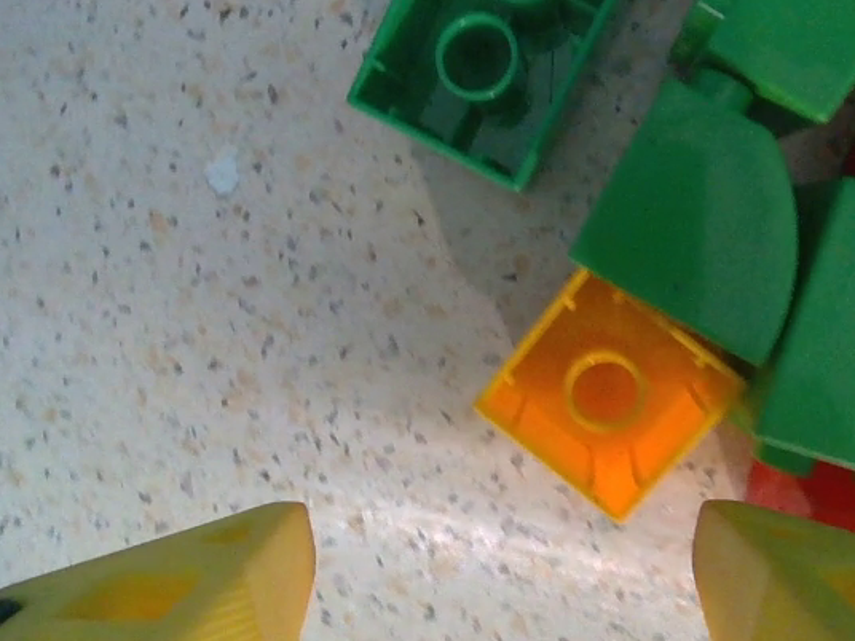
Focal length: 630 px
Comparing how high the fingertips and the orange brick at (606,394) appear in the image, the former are lower.
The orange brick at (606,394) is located 2.8 cm from the end effector's fingertips.
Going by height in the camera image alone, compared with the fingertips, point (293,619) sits lower.
